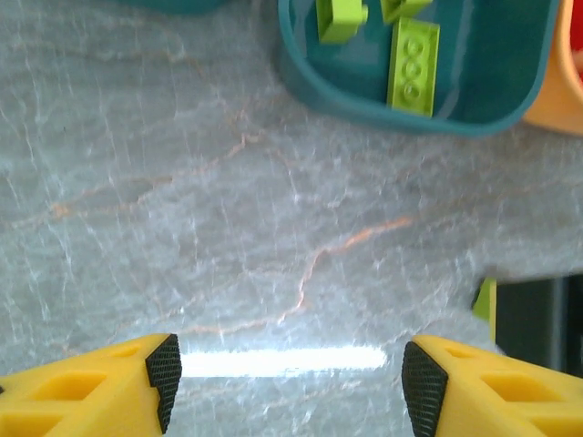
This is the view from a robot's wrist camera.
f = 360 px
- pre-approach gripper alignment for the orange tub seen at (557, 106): 17.3 cm to the right, 3.7 cm up.
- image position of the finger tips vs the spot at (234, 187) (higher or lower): Lower.
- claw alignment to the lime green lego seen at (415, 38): 8.5 cm to the right, 7.8 cm up.
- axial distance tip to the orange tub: 17.4 cm.
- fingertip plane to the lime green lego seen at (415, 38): 21.0 cm.
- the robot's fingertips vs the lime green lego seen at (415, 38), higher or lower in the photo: Lower.
